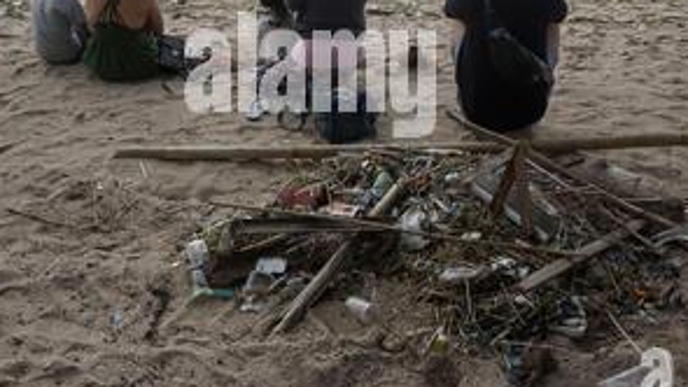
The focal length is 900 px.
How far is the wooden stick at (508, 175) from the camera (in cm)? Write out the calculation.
Edge pixels: (523, 142), (494, 217)
Real span ≈ 34.1 cm
Apparent span = √((523 - 494)² + (217 - 142)²) = 80 px
Depth = focal length × real span / apparent span = 900 × 34.1 / 80 = 383.6 cm
